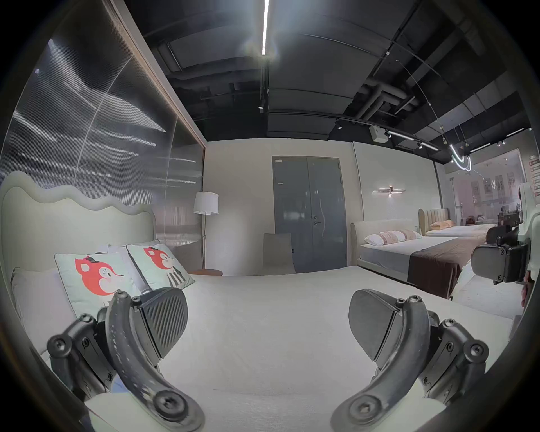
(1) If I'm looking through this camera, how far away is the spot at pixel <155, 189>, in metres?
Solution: ~1.465 metres.
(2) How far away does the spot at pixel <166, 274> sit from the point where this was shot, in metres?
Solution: ~0.839 metres.
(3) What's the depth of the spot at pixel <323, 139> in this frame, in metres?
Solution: ~3.119 metres.
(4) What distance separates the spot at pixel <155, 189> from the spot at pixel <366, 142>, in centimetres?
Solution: ~427.5 centimetres.
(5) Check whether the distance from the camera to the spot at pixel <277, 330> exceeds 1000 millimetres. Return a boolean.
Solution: False
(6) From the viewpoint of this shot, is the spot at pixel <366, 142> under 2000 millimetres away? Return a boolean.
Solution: False
